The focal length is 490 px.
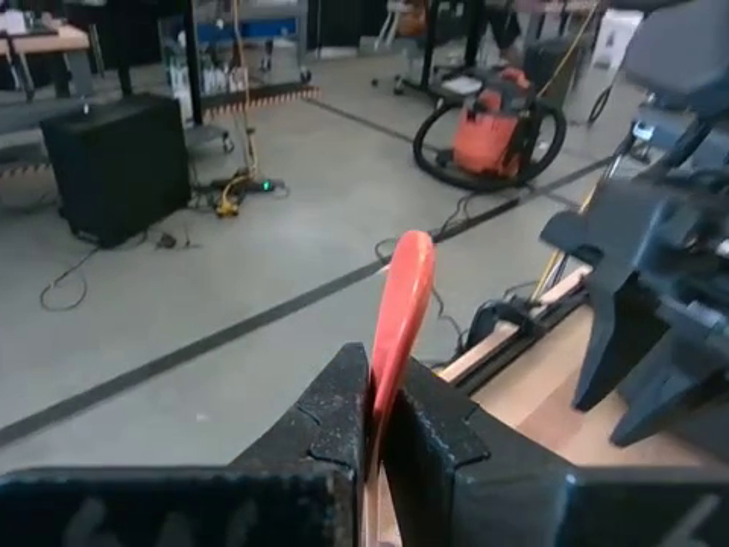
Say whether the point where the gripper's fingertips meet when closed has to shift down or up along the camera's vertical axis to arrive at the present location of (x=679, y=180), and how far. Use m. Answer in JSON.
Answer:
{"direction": "up", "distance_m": 0.065}

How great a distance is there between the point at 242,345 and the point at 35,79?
5.926ft

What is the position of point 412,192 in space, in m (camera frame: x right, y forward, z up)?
(0.278, 2.977, 0.484)

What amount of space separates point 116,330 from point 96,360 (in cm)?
16.3

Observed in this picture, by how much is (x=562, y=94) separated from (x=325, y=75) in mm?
2392

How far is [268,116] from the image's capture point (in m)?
3.985

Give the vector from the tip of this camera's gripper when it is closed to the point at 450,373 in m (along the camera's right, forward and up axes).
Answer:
(0.089, 0.427, -0.087)

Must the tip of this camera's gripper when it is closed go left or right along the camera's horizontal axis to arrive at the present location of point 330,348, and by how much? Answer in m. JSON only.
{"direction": "left", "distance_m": 0.132}

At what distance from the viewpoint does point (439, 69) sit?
4822mm

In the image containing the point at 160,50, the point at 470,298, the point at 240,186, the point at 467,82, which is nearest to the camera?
the point at 470,298

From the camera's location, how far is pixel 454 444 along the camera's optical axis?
2.51 inches

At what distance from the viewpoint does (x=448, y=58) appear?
16.005ft

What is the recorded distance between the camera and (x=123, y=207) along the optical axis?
2.241 meters

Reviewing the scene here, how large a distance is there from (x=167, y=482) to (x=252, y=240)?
2.452 metres

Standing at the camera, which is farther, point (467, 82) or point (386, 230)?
point (467, 82)

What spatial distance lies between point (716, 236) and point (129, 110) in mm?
2411

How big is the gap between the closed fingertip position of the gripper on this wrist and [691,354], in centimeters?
21.5

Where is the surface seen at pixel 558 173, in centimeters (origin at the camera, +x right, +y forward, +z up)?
(126.5, 334.5, 65.4)

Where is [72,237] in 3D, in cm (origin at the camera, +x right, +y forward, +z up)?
(-144.0, 230.8, 17.6)

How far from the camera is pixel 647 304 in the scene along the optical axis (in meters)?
0.282

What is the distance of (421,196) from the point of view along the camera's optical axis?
2945 mm

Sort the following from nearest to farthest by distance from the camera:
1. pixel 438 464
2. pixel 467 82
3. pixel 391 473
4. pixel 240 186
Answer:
pixel 438 464
pixel 391 473
pixel 240 186
pixel 467 82

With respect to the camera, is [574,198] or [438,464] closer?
[438,464]

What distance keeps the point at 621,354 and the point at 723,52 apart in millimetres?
165

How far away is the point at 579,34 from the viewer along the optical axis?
3895 millimetres

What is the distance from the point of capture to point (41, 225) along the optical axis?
7.772ft
